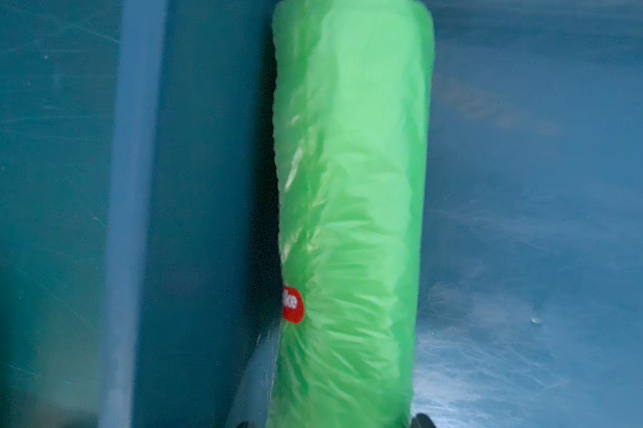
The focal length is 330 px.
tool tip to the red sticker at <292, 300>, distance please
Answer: The gap is 37 mm.
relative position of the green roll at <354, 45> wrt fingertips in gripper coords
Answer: 6 mm right, 90 mm up and 24 mm forward, relative to the hand.
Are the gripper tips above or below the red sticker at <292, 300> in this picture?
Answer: The gripper tips appear below the red sticker at <292, 300> in the picture.
